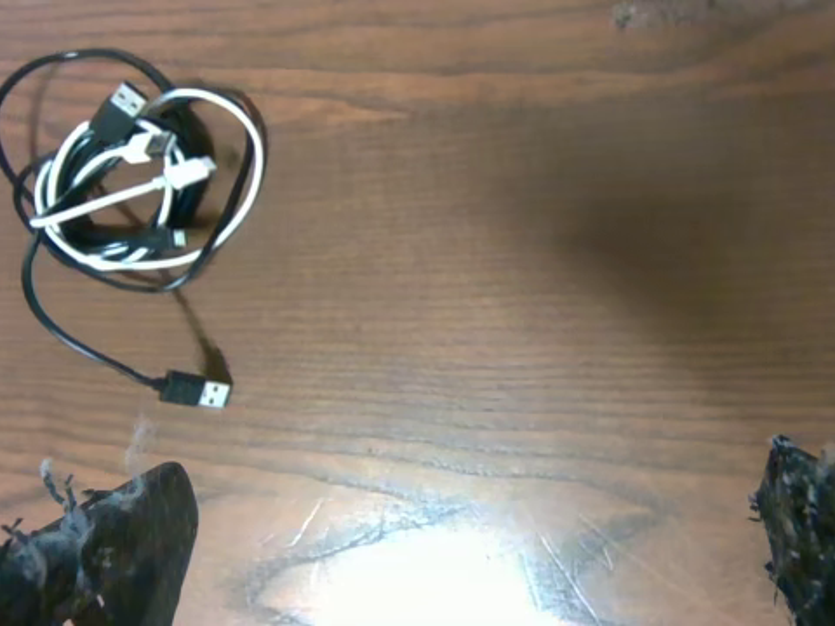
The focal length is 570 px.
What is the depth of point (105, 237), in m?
0.288
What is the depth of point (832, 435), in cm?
22.1
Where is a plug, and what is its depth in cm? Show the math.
Location: (190, 390)
Opposite edges: (165, 385), (228, 396)
Size in the image = sqrt((228 - 165)**2 + (396 - 385)**2) = 64 px
True size ~ 3.0 cm
Distance = focal length * true size / size in the image = 570 * 3.0 / 64 = 26.7 cm
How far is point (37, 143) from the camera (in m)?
0.305
